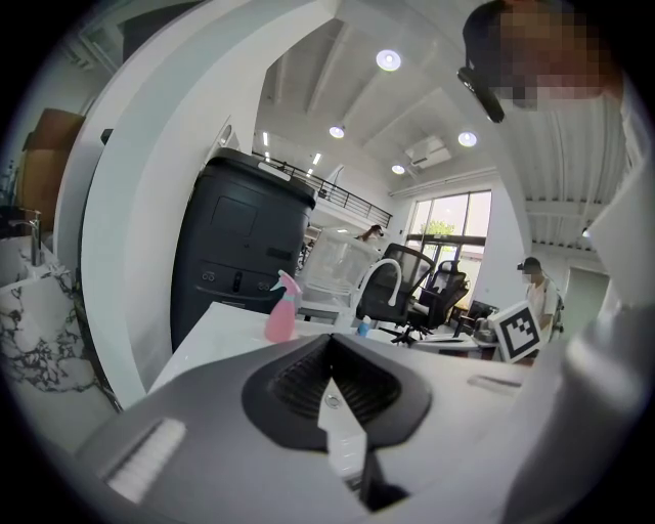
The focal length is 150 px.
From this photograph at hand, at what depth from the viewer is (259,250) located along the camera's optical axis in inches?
23.41

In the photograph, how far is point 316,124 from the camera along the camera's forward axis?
4355mm

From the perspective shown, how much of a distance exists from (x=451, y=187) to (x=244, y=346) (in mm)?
6611

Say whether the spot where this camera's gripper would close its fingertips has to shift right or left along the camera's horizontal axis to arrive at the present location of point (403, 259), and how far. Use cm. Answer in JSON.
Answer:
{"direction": "right", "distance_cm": 50.5}

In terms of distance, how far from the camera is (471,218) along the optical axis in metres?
3.860

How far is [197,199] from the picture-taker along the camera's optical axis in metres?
0.445

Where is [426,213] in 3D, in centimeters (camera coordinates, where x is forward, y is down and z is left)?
(553.9, -196.1, -390.7)

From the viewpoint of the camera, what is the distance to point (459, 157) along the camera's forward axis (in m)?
3.581

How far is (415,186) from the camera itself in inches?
208.69

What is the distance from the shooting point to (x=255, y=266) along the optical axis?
0.599 m

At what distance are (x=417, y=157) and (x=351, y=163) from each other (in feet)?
8.139

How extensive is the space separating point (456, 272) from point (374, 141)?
558.8 centimetres

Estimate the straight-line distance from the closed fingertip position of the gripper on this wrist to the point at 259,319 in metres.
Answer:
0.441

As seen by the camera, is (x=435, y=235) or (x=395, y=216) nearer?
(x=435, y=235)

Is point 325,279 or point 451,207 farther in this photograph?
point 451,207

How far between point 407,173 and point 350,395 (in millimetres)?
7367

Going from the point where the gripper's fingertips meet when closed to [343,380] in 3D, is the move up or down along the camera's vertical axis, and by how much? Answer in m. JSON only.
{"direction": "down", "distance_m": 0.028}

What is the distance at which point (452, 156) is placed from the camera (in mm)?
3651

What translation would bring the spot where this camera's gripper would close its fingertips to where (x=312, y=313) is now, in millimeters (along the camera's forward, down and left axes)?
(787, 262, 114)

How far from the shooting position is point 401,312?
1.194 metres

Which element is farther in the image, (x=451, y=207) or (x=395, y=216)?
(x=395, y=216)

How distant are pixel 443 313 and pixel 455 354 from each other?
1.561 m

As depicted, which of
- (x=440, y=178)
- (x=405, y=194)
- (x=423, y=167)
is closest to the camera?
(x=440, y=178)

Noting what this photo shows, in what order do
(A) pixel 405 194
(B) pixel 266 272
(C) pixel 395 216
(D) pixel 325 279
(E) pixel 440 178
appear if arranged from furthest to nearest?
(C) pixel 395 216
(A) pixel 405 194
(E) pixel 440 178
(D) pixel 325 279
(B) pixel 266 272

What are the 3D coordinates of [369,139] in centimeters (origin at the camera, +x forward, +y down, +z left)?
(467.2, -445.3, -144.8)

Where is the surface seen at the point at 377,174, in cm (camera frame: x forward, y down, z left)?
(595.3, -374.0, -201.0)

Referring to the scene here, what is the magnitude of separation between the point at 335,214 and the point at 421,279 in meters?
5.103
